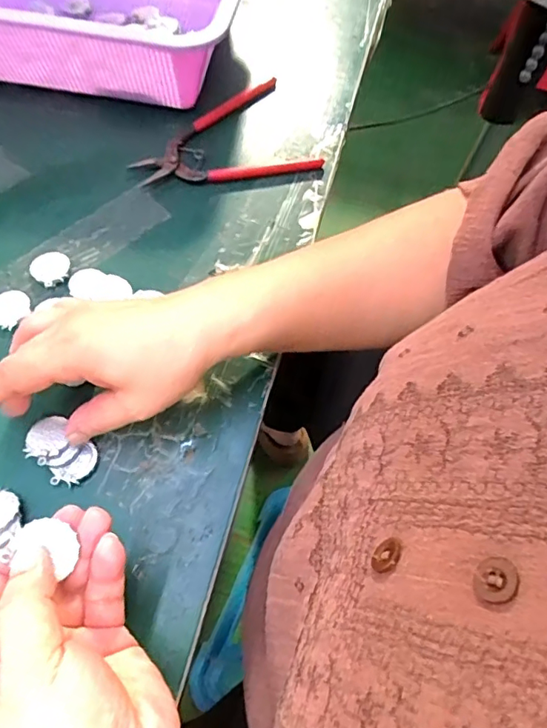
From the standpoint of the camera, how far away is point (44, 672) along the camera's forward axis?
17.9 centimetres

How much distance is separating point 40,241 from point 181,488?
218 millimetres

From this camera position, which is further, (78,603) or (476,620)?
(78,603)

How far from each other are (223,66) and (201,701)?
2.916 ft

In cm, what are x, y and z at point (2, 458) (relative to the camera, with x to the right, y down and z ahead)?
(-16.6, 5.8, 31.1)

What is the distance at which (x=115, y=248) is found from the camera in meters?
0.39

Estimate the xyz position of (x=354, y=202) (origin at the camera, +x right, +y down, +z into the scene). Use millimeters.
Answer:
(241, -480, 1562)

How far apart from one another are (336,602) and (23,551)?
133mm

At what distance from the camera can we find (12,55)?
0.43 m

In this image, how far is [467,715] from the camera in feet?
0.43

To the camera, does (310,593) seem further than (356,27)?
No

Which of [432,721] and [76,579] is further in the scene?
[76,579]

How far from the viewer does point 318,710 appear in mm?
167

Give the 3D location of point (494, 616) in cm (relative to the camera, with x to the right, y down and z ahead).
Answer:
(6.2, 7.1, 14.5)

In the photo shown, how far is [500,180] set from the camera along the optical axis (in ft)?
0.91

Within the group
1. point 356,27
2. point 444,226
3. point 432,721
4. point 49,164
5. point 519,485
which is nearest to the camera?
point 432,721

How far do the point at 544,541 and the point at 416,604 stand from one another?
0.137 ft

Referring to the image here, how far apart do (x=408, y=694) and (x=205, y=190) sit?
36.7 cm

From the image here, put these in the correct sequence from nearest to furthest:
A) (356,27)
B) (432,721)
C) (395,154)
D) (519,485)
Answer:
1. (432,721)
2. (519,485)
3. (356,27)
4. (395,154)

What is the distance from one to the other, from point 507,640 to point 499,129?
0.79 m

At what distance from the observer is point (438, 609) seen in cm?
15.4

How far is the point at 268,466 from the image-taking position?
41.99 inches

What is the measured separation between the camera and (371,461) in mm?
211
